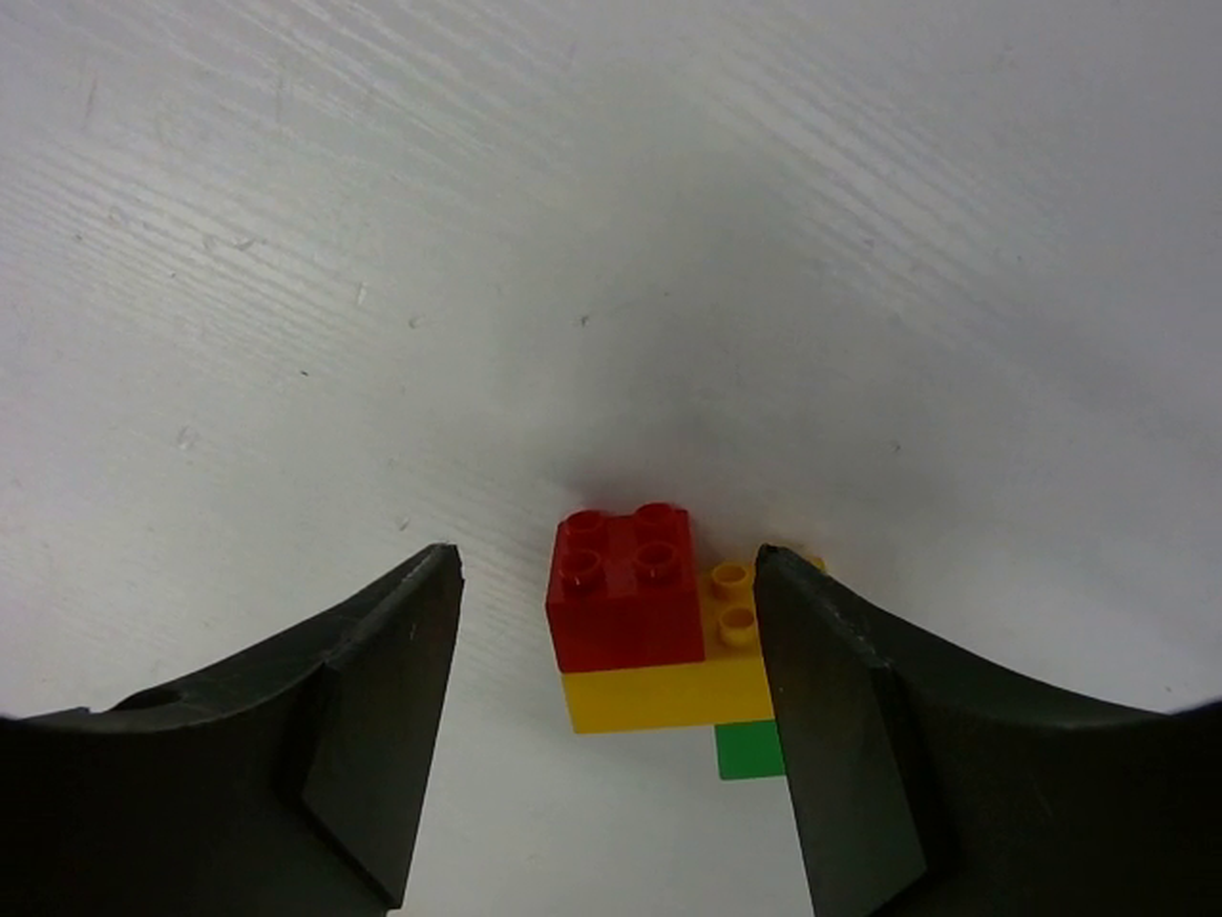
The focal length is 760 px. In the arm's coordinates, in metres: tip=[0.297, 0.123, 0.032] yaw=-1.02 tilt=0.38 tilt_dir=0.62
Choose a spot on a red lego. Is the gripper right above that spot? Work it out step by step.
Red lego: at (621, 587)
Spot straight below the gripper: (607, 519)
Error right in the image ~ 0.004 m
Error up in the image ~ -0.006 m
Image right, in the arm's axes = (cos(yaw), sin(yaw)) = (cos(-1.02), sin(-1.02)) = (0.523, -0.852)
Image up, in the arm's axes = (-sin(yaw), cos(yaw)) = (0.852, 0.523)
Move = error right * image right + error up * image up = 0.004 * (0.523, -0.852) + (-0.006) * (0.852, 0.523) = (-0.003, -0.007) m
Target = tip + move = (0.297, 0.123) + (-0.003, -0.007) = (0.294, 0.116) m
Length of the move = sqrt((-0.003)**2 + (-0.007)**2) = 0.008 m
Lined up (within 0.02 m)? 0.008 < 0.02, so yes
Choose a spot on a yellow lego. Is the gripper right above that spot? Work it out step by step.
Yellow lego: at (722, 688)
Spot straight below the gripper: (607, 519)
Error right in the image ~ 0.025 m
Error up in the image ~ -0.030 m
Image right, in the arm's axes = (cos(yaw), sin(yaw)) = (cos(-1.02), sin(-1.02)) = (0.523, -0.852)
Image up, in the arm's axes = (-sin(yaw), cos(yaw)) = (0.852, 0.523)
Move = error right * image right + error up * image up = 0.025 * (0.523, -0.852) + (-0.030) * (0.852, 0.523) = (-0.012, -0.037) m
Target = tip + move = (0.297, 0.123) + (-0.012, -0.037) = (0.285, 0.086) m
Length of the move = sqrt((-0.012)**2 + (-0.037)**2) = 0.039 m
Lined up (within 0.02 m)? 0.039 >= 0.02, so no
